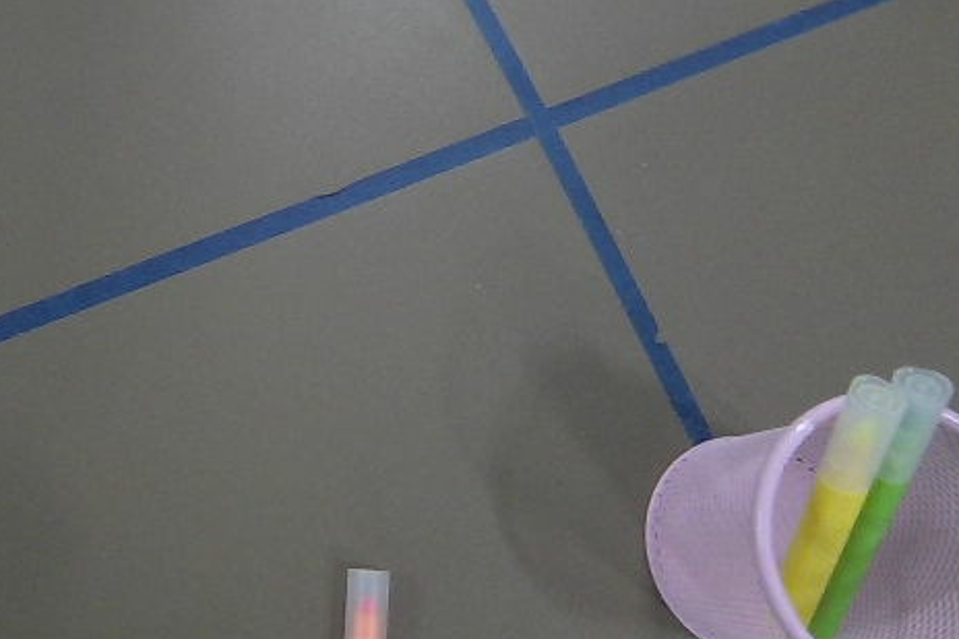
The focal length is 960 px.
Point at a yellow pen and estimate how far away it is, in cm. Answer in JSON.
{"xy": [875, 406], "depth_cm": 27.3}
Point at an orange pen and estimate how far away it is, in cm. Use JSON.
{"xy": [368, 584], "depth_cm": 34.9}
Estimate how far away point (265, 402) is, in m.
0.372
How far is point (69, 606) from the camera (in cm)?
34.8
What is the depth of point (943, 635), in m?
0.301
